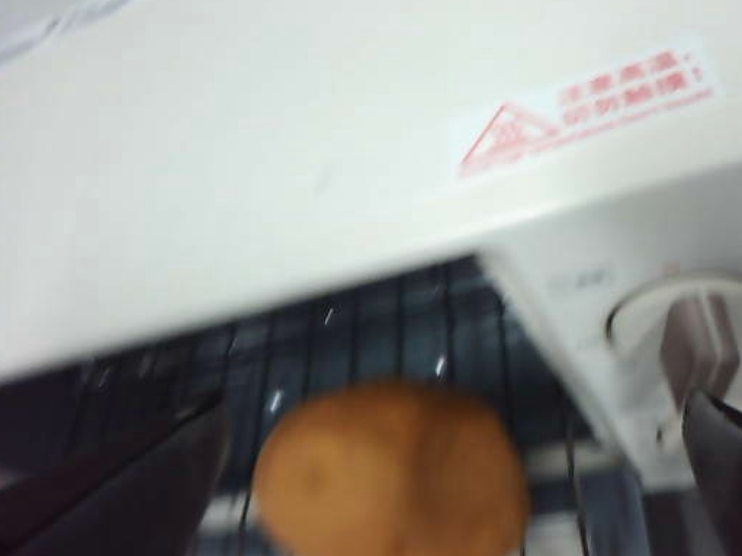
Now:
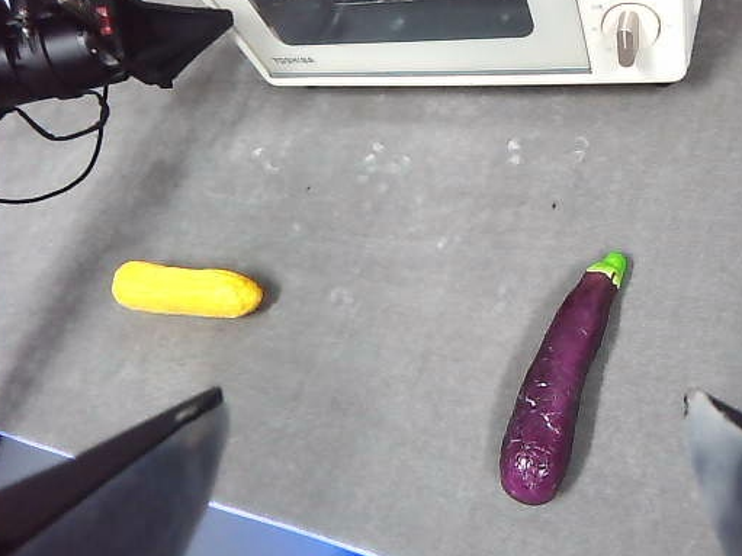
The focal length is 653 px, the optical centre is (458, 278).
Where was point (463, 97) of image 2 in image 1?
hidden
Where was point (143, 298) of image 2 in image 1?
out of view
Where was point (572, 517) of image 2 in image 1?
out of view
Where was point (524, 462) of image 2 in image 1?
out of view
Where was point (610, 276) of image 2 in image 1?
out of view
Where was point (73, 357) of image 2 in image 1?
out of view
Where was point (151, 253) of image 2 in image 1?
out of view
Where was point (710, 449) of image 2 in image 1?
on the gripper
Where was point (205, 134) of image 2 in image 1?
out of view
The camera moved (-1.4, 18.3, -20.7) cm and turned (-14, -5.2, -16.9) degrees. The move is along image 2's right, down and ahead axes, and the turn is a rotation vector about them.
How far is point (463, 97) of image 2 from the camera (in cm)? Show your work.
Match in image 1: hidden, so can't triangulate
Depth by eye ≈ 54.6 cm
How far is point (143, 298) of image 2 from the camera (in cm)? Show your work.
Match in image 1: out of view, so can't triangulate
Depth by eye ≈ 51.0 cm
